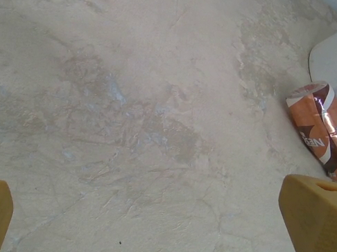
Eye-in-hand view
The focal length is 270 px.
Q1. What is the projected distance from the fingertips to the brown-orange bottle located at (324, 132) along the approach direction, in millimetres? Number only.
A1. 225

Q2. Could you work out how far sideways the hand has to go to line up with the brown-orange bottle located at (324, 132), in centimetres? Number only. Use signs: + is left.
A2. -23.9

